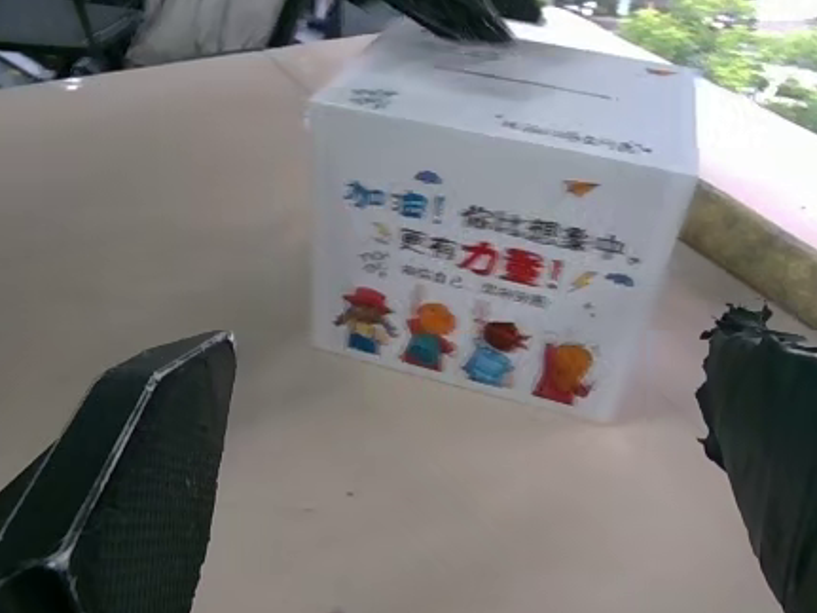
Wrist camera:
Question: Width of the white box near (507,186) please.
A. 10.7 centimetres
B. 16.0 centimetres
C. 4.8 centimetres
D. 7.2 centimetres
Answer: B

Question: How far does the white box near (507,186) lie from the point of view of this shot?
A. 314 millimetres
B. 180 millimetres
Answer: A

